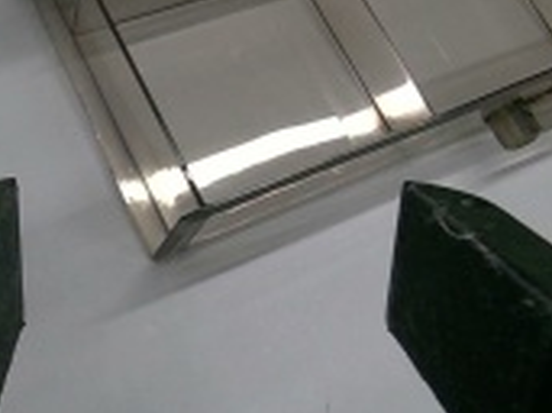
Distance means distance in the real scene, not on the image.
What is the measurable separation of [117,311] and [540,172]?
129mm

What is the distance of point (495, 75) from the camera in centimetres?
22.7

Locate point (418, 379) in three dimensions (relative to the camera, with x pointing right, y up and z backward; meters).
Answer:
(0.034, -0.042, -0.180)

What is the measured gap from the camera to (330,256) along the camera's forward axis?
18.5cm

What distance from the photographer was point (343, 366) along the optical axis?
0.573ft

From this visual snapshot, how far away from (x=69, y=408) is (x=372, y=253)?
0.285ft

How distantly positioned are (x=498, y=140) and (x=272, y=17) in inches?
2.91

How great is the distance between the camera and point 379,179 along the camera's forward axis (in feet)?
0.66

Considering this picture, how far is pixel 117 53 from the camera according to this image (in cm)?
15.6

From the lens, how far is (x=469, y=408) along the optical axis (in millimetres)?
91

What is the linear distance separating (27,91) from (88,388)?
0.08m

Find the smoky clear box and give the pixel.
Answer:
[295,62]

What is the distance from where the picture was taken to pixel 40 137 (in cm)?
17.1

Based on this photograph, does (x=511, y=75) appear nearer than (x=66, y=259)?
No

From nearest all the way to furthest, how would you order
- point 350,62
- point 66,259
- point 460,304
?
point 460,304
point 66,259
point 350,62

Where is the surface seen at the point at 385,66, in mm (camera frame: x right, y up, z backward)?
(31, 41, -215)

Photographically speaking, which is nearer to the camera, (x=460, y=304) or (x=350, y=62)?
(x=460, y=304)

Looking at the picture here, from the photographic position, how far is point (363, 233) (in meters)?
0.19
